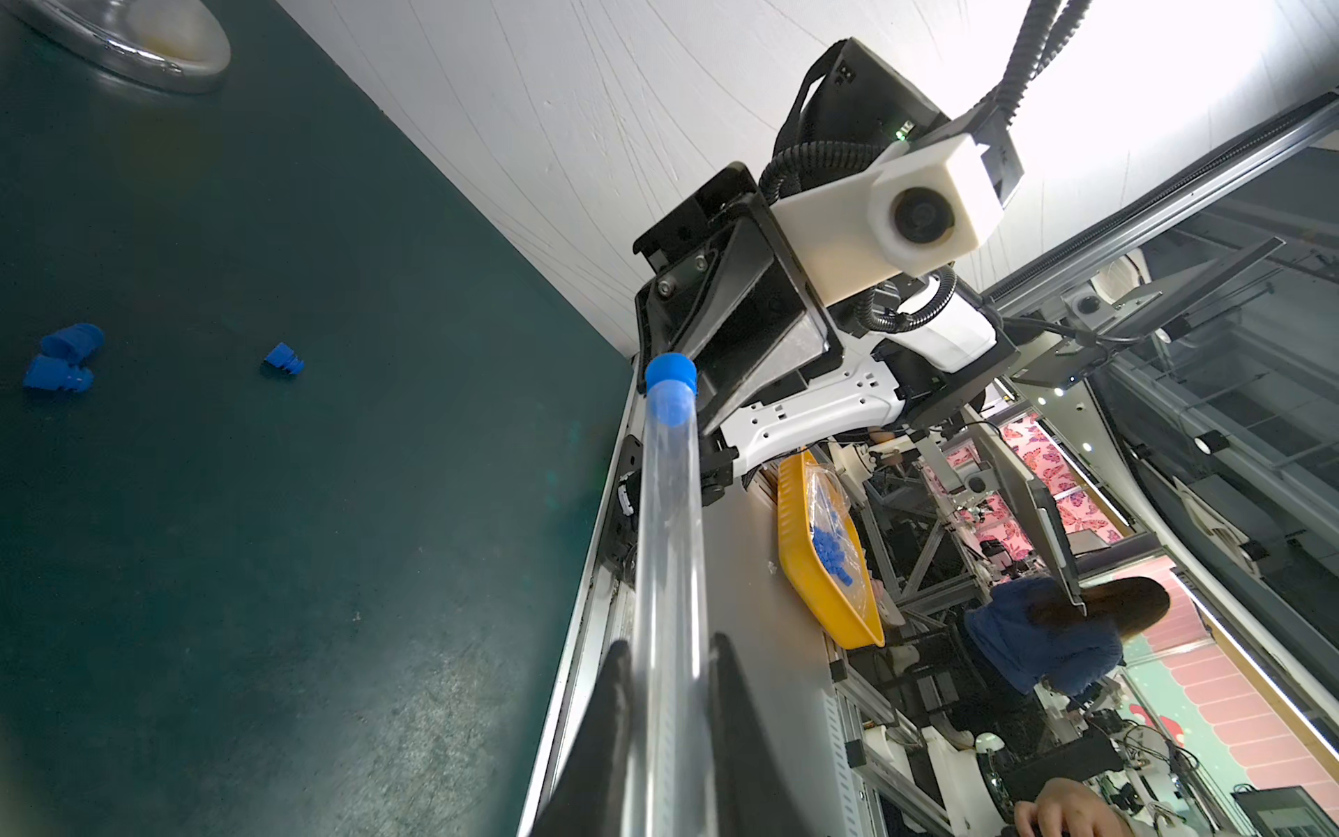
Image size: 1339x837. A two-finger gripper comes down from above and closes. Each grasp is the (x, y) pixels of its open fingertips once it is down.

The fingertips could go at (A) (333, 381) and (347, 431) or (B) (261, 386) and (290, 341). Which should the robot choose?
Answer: B

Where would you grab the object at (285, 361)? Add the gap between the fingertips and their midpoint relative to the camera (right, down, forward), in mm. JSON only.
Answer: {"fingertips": [[259, 394], [298, 338]], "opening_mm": 59, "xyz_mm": [-277, -26, 341]}

